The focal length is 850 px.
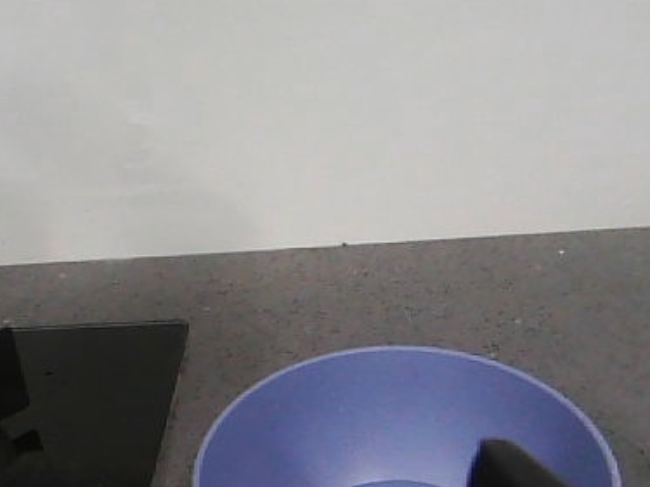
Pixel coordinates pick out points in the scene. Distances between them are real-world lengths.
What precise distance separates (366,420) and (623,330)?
195 mm

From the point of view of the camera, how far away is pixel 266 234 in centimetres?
62.0

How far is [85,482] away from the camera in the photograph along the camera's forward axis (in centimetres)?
39.9

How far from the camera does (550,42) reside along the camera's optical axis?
0.567m

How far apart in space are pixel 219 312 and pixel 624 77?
0.309 m

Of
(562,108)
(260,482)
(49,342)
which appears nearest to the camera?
(260,482)

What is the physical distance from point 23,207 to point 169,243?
0.107m

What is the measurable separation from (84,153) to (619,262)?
368mm

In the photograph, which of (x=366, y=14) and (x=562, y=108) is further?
(x=562, y=108)

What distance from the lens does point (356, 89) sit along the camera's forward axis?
574 mm

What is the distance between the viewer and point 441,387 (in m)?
0.373

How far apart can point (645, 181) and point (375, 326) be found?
0.236 metres

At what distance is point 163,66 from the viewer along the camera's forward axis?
1.832 ft

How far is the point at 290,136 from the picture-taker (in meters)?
0.586

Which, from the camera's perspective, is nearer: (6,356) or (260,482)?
(260,482)

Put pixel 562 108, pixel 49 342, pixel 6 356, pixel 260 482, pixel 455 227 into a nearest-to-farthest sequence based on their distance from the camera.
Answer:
pixel 260 482 < pixel 6 356 < pixel 49 342 < pixel 562 108 < pixel 455 227

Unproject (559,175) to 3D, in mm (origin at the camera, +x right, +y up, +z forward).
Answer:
(164, 47, 611)

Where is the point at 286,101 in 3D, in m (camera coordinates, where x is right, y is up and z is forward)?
(-0.026, 0.096, 0.574)

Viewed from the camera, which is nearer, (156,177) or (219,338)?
(219,338)

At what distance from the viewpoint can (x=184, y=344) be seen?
506mm

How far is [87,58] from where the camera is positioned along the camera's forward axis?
1.813 feet

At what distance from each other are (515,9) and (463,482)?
319 millimetres

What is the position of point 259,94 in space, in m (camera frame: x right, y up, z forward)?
(-0.044, 0.100, 0.571)
